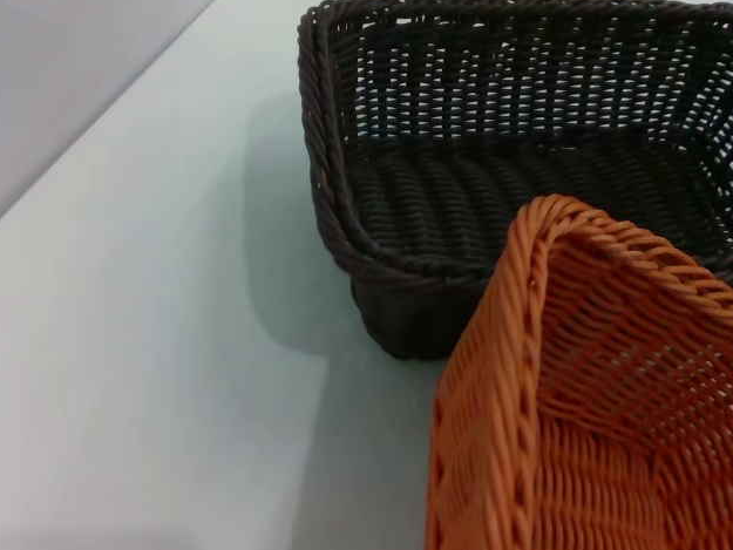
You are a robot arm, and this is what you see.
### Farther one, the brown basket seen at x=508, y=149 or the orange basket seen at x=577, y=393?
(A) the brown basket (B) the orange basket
A

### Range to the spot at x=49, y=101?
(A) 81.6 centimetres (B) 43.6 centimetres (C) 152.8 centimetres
B

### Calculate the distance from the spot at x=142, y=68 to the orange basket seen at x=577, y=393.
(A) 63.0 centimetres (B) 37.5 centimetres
B

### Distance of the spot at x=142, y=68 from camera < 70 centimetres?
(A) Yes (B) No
A

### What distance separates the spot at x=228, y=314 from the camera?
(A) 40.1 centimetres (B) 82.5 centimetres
A

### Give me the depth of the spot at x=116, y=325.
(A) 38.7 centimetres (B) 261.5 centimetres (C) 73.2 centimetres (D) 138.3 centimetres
A

